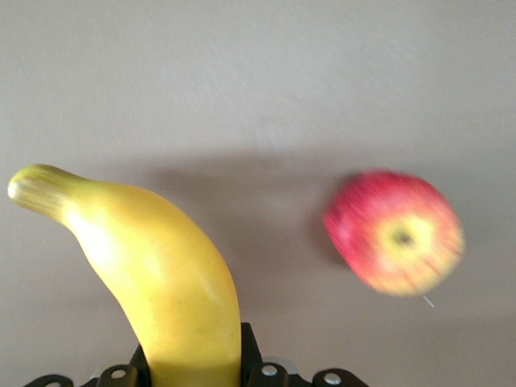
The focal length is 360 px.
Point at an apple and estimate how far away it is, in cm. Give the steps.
Location: (393, 227)
Endpoints: (354, 272), (436, 190)
Size in pixels = √((436 − 354)² + (272 − 190)²) = 116 px
Real size ≈ 6.1 cm
Depth = focal length × real size / size in pixels = 360 × 6.1 / 116 = 18.9 cm
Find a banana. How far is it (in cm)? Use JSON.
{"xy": [158, 263], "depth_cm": 11.2}
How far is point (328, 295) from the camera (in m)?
0.261
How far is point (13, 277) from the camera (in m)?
0.268
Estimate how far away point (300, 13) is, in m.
0.219
